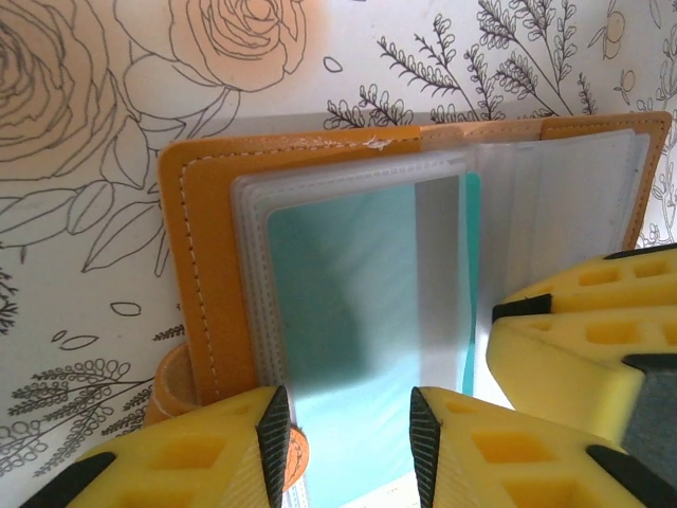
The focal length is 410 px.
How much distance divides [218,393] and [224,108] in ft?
0.191

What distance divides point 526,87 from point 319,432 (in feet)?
0.362

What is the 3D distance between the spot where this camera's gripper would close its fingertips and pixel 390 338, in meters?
0.019

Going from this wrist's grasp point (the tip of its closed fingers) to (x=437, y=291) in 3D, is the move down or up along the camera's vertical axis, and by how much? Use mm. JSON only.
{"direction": "up", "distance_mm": 25}

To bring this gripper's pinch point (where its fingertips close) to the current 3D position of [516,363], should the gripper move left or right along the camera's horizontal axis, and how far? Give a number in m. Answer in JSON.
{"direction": "right", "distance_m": 0.040}

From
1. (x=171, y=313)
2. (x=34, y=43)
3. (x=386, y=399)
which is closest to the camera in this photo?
(x=34, y=43)

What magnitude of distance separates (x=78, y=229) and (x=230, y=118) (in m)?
0.035

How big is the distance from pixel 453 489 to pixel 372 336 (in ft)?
0.135

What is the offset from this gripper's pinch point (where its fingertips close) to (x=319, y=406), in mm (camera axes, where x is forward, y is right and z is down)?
(5, -7, 2)

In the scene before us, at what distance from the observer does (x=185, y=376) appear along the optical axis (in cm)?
8.6

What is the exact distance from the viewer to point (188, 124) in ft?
0.255

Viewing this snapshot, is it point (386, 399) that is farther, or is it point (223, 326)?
point (386, 399)

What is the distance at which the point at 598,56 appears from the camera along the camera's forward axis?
0.424 ft

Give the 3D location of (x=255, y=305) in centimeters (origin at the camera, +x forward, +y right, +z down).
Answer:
(8.4, -1.8, 1.0)

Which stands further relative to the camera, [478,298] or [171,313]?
[478,298]

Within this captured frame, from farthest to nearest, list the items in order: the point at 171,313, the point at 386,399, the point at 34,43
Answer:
the point at 386,399 → the point at 171,313 → the point at 34,43

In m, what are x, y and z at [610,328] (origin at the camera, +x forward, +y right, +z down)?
(0.090, 0.059, 0.016)

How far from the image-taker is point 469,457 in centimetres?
6.0

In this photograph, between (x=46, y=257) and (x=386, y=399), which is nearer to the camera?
(x=46, y=257)

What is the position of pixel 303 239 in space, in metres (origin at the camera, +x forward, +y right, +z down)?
(0.084, -0.008, -0.003)

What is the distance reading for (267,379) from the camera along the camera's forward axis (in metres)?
0.091

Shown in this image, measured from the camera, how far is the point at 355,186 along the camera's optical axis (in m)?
0.086

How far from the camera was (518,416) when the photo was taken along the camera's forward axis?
72 mm

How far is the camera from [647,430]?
2.94 inches

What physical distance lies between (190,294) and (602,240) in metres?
0.131

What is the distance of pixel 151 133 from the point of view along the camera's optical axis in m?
0.075

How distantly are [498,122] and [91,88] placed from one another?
0.302 ft
